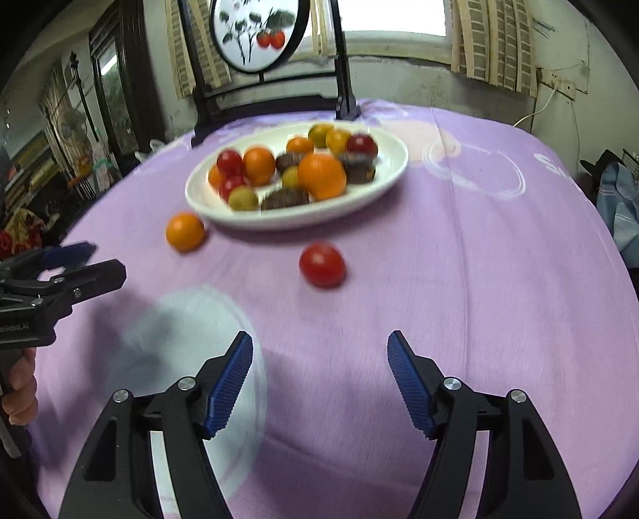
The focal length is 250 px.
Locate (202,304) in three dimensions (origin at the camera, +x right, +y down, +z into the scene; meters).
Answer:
(-0.091, 0.025, 0.174)

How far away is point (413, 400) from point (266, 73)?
540 mm

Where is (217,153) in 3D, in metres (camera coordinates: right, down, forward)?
(-0.146, -0.169, 0.298)

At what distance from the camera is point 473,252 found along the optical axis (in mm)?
171

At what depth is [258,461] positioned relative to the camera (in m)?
0.101

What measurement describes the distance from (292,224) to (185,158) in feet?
1.282

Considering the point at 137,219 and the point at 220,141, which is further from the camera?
the point at 220,141

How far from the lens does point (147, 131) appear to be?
1.078 metres

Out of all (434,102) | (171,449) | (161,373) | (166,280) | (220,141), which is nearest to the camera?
(171,449)

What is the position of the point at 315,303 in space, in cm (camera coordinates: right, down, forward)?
(-0.3, 2.1, 16.4)

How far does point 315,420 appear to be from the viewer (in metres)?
0.115

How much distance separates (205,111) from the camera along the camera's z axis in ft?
1.487

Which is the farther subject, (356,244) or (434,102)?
(434,102)

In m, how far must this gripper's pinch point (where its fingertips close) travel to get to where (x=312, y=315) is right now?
0.031

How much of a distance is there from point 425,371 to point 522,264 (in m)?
0.154

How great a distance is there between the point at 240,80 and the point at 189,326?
1.281 m

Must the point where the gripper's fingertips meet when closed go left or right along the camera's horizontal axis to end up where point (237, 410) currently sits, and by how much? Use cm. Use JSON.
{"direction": "left", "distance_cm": 5.0}

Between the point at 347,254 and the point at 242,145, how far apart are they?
0.852ft

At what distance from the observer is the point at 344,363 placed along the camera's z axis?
0.135 meters

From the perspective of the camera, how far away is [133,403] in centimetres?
5.8

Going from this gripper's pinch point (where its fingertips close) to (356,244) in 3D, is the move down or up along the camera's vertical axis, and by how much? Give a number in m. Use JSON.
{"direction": "up", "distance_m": 0.059}

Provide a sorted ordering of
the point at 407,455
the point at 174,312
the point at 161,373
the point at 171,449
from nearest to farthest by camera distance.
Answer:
1. the point at 171,449
2. the point at 407,455
3. the point at 161,373
4. the point at 174,312

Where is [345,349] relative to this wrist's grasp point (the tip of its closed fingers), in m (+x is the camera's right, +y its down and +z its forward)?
(0.014, 0.009, 0.012)

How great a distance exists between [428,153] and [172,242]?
319 millimetres

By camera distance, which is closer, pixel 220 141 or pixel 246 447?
pixel 246 447

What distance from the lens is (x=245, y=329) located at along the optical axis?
0.157 metres

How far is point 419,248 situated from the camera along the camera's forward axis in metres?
0.184
